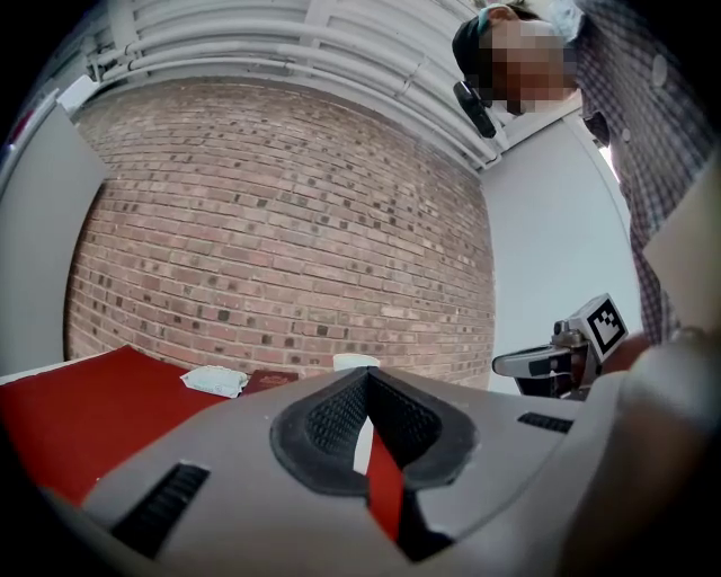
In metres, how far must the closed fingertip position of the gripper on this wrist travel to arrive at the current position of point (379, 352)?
0.674

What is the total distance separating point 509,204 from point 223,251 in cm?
201.6

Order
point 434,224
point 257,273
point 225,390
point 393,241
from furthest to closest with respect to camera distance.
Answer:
point 434,224 > point 393,241 > point 257,273 > point 225,390

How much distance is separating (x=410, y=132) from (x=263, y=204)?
1287mm

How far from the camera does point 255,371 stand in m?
0.492

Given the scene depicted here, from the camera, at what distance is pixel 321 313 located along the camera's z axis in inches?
25.89

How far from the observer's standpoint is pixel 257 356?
541mm

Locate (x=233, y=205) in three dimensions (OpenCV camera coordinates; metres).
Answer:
(-0.525, -0.328, 0.556)

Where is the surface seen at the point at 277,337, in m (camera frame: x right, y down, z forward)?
(-0.317, 0.191, 0.581)

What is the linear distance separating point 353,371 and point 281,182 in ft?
2.718

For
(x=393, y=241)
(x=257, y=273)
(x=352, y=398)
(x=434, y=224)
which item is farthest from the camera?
(x=434, y=224)

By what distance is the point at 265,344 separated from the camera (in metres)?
0.559

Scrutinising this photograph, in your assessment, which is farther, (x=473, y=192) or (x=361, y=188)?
(x=473, y=192)

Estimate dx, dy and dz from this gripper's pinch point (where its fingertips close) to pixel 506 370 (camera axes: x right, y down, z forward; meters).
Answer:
(0.180, 0.057, 0.061)

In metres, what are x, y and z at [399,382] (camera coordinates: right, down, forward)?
(0.020, 0.052, 0.084)

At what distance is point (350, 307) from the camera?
70.9 centimetres

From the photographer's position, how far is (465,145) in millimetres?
1199

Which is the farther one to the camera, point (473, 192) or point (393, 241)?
point (473, 192)

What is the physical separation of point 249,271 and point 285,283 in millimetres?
145

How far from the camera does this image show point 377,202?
829 mm

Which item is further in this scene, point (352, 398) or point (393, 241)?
point (393, 241)

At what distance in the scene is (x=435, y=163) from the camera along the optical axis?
1108 millimetres

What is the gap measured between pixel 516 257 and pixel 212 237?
6.216 ft

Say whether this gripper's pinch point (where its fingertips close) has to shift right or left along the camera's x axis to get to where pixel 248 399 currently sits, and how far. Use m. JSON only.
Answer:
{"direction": "left", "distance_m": 0.056}

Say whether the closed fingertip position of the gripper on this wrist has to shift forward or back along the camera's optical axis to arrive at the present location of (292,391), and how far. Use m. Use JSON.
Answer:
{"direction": "back", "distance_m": 0.041}

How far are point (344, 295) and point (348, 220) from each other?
34.7 cm

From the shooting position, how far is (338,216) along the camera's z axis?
28.87 inches
